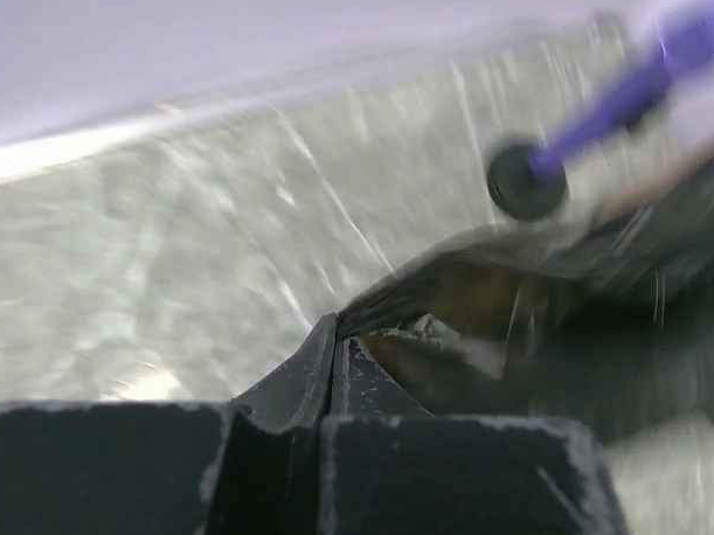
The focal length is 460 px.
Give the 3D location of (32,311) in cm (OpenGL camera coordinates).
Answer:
(-26.6, -3.6, -37.1)

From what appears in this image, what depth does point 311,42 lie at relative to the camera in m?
0.474

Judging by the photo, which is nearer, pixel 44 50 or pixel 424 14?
pixel 44 50

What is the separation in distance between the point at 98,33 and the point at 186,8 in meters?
0.067

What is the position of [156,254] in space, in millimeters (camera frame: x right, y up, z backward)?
(-182, 12, -413)

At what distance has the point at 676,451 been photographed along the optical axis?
560 millimetres

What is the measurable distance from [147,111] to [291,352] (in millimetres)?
270

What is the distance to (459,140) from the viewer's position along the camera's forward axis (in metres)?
0.554

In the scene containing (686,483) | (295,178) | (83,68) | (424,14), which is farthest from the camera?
(686,483)

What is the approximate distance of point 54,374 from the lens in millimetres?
367

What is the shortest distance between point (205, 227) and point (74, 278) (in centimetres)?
11.7

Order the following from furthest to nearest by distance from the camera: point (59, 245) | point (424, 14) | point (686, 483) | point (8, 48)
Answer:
point (686, 483) > point (424, 14) > point (59, 245) > point (8, 48)

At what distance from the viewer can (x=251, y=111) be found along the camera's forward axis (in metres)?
0.473

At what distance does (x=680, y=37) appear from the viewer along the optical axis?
307 mm

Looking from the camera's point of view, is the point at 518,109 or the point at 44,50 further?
the point at 518,109

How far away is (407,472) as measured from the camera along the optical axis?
0.031 m

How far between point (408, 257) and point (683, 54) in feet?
0.934

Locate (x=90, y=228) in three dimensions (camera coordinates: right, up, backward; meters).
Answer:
(-0.234, 0.034, -0.400)

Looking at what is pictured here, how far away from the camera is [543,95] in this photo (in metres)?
0.619

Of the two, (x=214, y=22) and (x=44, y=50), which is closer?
(x=44, y=50)

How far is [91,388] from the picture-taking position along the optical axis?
373 millimetres

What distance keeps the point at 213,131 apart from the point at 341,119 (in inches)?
5.47

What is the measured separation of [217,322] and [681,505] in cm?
58.6
